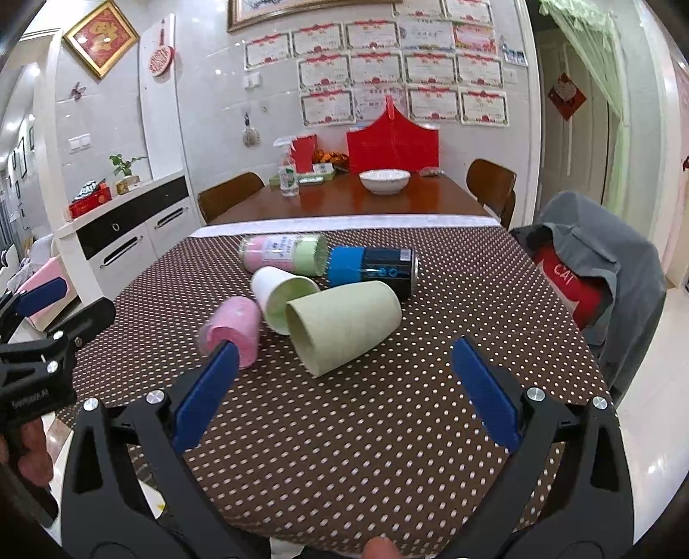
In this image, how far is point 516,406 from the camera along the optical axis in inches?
2.39

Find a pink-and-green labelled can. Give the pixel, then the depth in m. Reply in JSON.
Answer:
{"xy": [284, 254], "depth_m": 0.391}

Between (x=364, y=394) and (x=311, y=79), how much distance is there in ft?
4.627

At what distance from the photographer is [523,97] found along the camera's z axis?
97.9cm

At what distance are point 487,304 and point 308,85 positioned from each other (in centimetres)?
133.3

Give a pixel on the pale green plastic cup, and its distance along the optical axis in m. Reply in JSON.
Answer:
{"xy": [345, 329], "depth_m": 0.230}

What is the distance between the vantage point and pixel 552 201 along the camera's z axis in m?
0.590

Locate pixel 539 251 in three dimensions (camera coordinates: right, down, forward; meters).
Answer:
(0.533, -0.038, 0.589)

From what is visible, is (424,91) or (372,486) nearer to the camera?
(372,486)

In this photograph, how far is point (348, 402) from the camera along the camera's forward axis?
0.224 m

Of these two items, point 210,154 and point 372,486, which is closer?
point 372,486

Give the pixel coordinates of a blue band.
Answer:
[346, 264]

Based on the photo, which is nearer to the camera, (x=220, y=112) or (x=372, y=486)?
(x=372, y=486)

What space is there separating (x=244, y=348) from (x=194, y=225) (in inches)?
63.50

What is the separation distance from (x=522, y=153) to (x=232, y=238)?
1.480m

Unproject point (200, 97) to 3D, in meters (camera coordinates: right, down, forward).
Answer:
(-0.884, -1.015, 1.186)

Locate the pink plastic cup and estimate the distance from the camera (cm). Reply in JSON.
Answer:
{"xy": [234, 329], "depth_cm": 24.4}

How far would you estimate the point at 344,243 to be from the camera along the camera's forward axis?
1.704 feet

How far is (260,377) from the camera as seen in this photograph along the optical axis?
10.16 inches

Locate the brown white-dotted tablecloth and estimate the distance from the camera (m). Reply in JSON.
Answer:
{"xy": [345, 429], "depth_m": 0.199}

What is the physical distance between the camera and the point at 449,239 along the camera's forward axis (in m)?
0.497

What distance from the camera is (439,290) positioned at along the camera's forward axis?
0.357m
